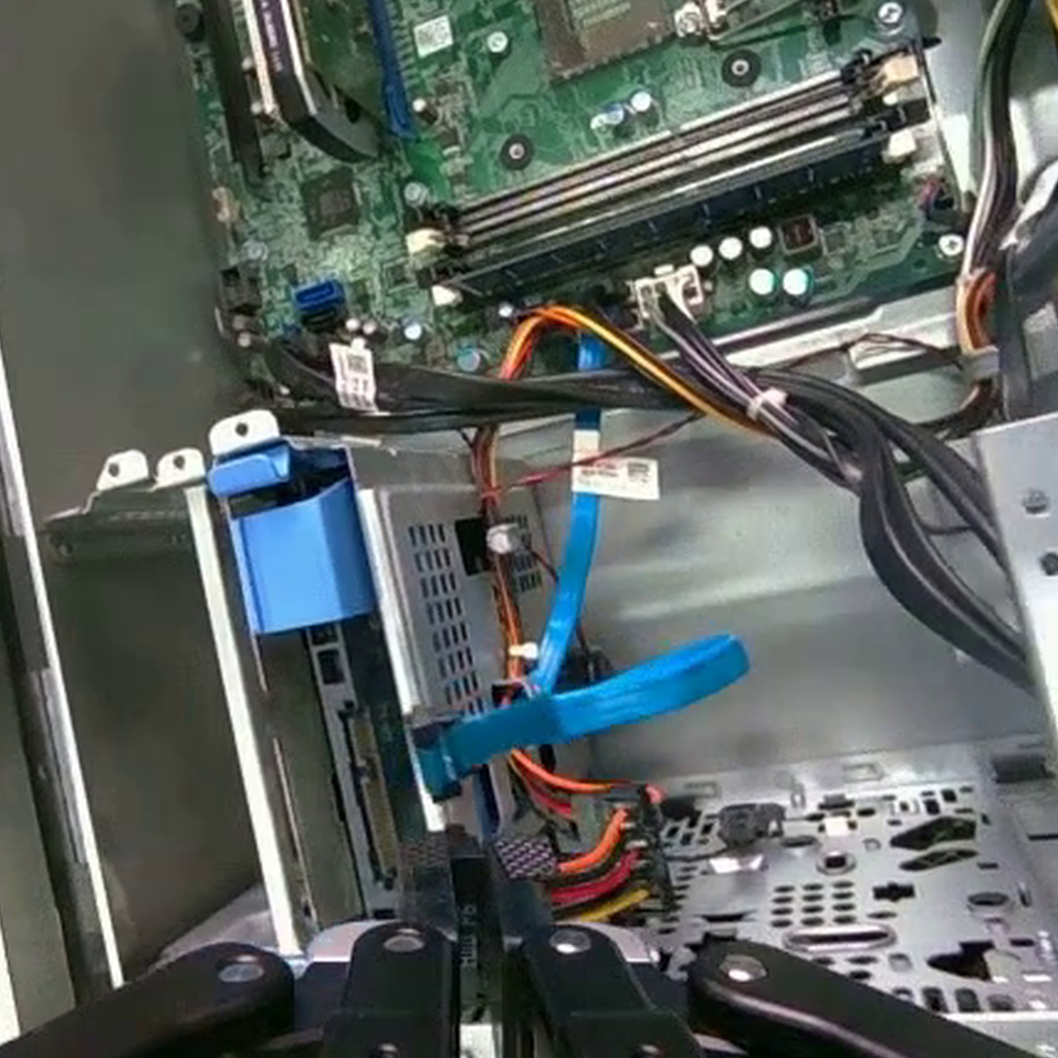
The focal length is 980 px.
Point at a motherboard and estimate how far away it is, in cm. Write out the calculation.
Position in the image: (488, 105)
Edge pixels: (203, 133), (935, 133)
Size in pixels = 935 - 203 = 732 px
Actual size ~ 25.9 cm
Distance from the camera = focal length * actual size / size in pixels = 980 * 25.9 / 732 = 34.7 cm
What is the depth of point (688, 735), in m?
0.34
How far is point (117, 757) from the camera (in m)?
0.26
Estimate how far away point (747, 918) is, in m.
0.24
